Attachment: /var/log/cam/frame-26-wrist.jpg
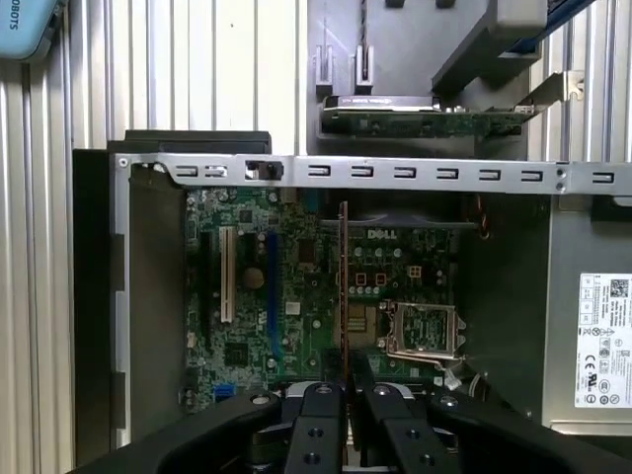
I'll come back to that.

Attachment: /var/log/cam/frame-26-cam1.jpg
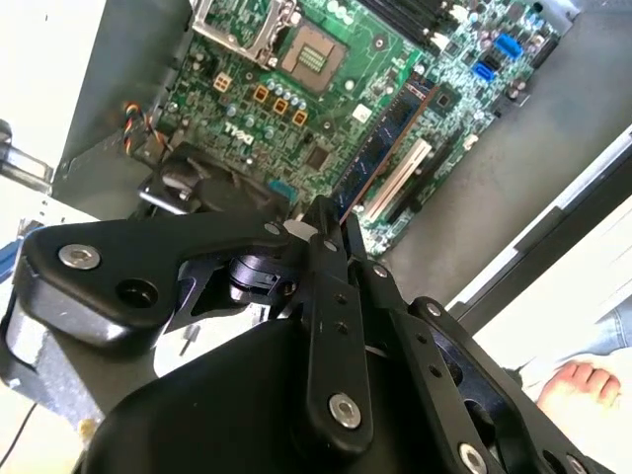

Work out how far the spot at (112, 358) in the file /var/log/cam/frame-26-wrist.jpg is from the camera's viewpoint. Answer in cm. 21.1cm
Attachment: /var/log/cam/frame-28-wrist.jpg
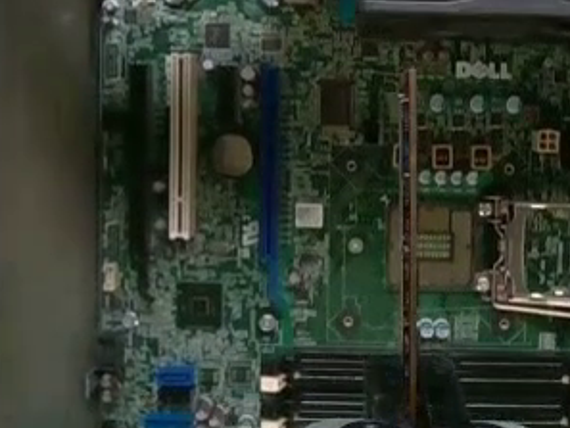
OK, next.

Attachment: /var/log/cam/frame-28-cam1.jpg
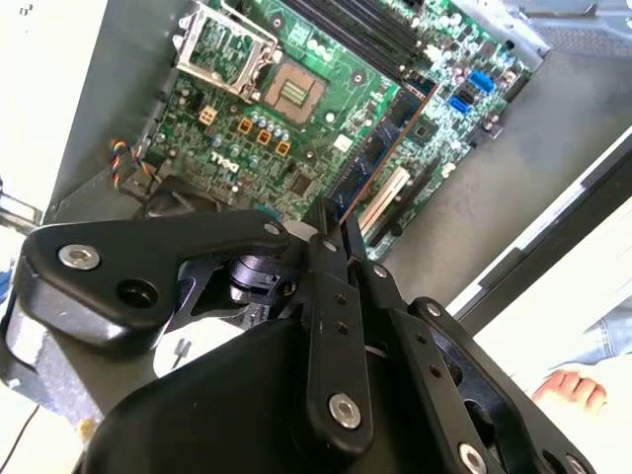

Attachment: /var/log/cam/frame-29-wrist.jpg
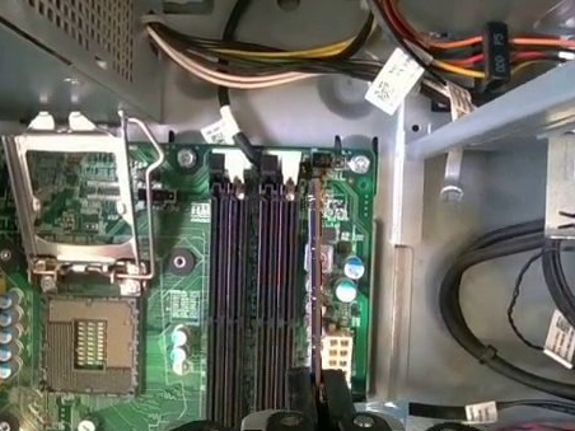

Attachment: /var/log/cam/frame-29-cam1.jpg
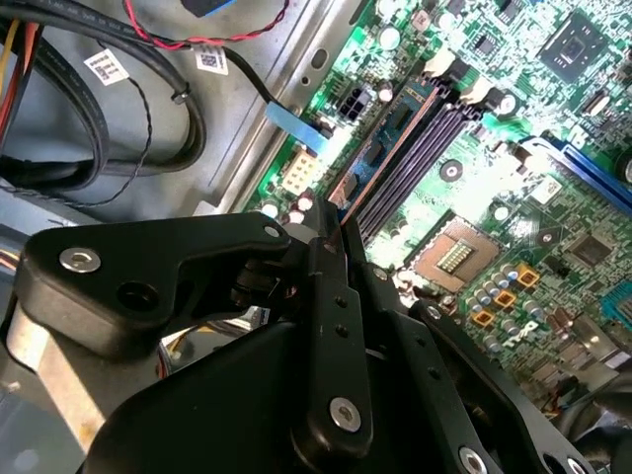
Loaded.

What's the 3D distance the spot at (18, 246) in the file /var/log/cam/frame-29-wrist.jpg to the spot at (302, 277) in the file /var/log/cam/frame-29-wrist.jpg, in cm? 12.2cm
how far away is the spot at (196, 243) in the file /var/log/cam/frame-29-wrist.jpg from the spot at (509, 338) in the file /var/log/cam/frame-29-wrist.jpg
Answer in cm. 14.7cm
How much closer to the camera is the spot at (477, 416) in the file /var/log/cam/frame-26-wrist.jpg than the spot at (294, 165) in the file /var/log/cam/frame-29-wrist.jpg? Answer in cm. 9.7cm
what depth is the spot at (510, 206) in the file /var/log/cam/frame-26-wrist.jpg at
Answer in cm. 26.0cm
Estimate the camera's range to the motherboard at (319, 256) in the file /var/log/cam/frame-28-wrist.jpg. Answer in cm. 36.7cm
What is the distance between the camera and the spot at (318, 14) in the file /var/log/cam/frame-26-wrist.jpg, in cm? 35.7cm
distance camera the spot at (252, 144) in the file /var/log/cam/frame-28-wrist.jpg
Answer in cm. 36.1cm
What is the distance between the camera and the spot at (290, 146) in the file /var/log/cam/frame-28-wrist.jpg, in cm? 36.1cm
